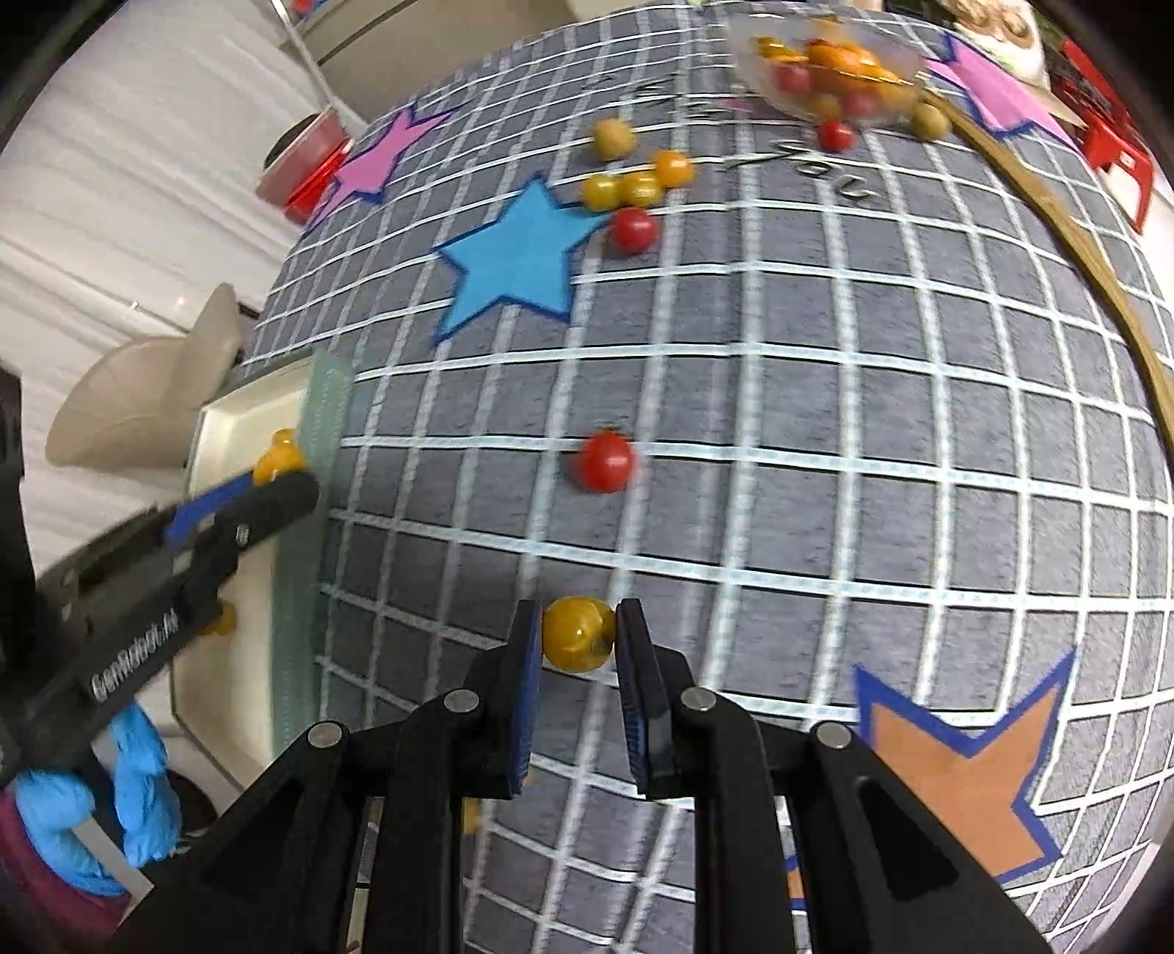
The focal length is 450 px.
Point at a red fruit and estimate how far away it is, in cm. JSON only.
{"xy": [605, 461], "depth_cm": 15.9}
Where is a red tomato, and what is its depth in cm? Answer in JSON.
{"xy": [633, 230], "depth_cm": 17.6}
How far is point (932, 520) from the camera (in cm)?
12.1
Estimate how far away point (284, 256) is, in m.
1.284
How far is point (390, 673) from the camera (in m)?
0.197
